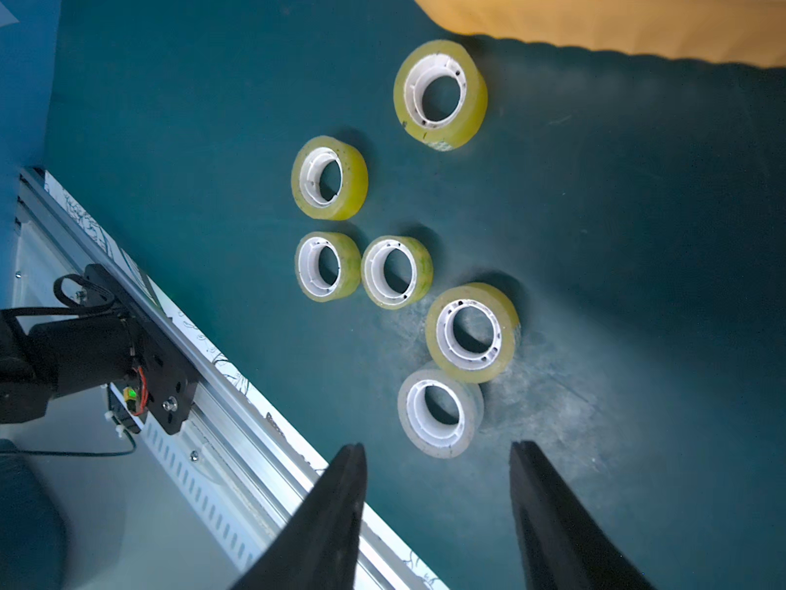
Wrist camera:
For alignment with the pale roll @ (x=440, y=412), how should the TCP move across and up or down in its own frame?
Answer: 0.7cm to the right, 6.6cm down.
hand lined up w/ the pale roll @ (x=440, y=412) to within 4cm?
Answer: No.
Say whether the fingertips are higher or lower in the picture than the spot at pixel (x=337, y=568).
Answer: Higher.
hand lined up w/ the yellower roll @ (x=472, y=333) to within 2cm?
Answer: No.
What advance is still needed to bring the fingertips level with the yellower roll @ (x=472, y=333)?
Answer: 9.7cm.
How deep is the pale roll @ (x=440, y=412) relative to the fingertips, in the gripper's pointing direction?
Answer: 8.5cm.
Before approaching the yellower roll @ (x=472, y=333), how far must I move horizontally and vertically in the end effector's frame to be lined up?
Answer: 2.5cm to the right, 2.0cm down.
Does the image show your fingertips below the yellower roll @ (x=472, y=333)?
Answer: Yes.
